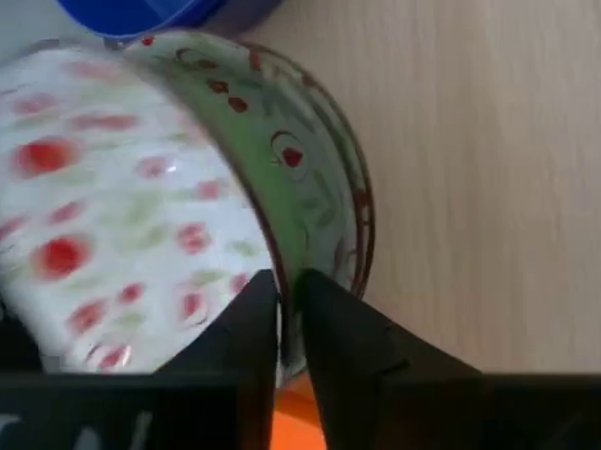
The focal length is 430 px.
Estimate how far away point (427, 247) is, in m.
0.164
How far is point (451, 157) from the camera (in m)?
0.156
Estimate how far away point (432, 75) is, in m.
0.156
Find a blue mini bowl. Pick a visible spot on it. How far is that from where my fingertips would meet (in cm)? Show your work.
Where the fingertips would meet: pixel (292, 293), depth ≈ 11.0 cm
Blue mini bowl: pixel (127, 7), depth ≈ 19.4 cm
Forward = object depth - fingertip depth = 19.4 - 11.0 = 8.4 cm
Right of the fingertips ≈ -6.7 cm
Down from the fingertips ≈ -11.6 cm
Straight-line distance = √(forward² + right² + down²) = √(8.4² + (-6.7)² + (-11.6)²) = 15.8 cm
